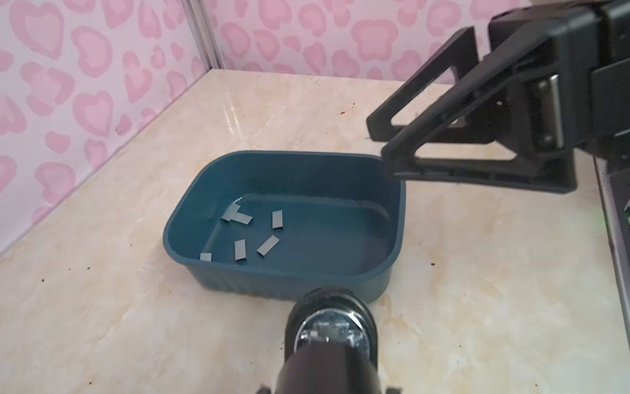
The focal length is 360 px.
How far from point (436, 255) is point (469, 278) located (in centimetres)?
4.0

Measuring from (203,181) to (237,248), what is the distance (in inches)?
3.39

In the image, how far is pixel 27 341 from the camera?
0.387 meters

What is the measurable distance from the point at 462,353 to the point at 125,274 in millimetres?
378

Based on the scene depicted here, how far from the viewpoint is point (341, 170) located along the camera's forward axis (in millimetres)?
428

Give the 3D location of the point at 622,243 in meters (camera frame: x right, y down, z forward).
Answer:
(0.318, 0.045, 0.358)

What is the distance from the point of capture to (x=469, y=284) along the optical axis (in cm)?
35.4

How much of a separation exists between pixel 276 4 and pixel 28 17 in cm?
40.1

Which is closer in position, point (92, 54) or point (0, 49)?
point (0, 49)

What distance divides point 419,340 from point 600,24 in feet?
0.872

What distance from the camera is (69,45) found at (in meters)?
0.568

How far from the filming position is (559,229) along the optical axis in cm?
38.3

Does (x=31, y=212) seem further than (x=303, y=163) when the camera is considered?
Yes

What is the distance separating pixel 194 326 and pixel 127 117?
0.457 meters

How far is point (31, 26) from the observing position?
51.7cm

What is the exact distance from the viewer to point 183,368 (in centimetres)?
33.9

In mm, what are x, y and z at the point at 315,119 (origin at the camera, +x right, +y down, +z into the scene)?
(0, -122, 607)

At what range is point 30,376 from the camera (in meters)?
0.358

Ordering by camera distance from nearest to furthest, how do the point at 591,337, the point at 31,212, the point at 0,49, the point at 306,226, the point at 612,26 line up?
the point at 612,26 < the point at 591,337 < the point at 306,226 < the point at 0,49 < the point at 31,212

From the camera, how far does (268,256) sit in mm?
410

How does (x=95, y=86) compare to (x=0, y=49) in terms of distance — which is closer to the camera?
(x=0, y=49)

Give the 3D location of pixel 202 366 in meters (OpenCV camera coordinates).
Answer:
(-0.105, 0.149, 0.337)

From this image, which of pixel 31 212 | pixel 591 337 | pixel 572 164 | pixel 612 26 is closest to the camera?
pixel 612 26
